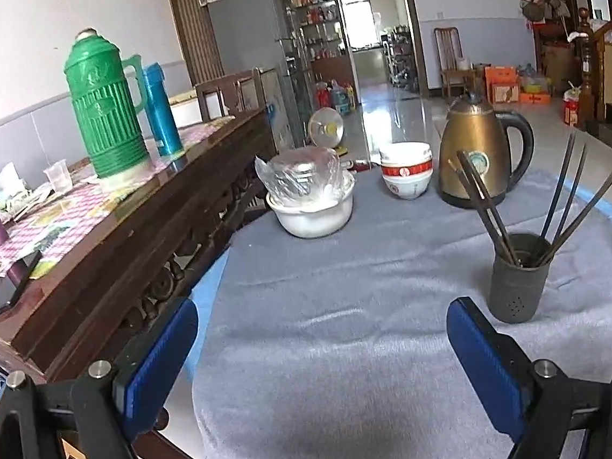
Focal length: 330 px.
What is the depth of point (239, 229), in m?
0.752
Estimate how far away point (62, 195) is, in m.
0.671
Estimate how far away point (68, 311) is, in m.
0.306
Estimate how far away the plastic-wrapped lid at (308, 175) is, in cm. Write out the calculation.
Actual size ≈ 16.3 cm
Endpoints: (259, 177), (343, 175)
Size in pixels = √((343 − 259)² + (177 − 175)²) = 84 px
Distance = focal length × actual size / size in pixels = 330 × 16.3 / 84 = 64.0 cm
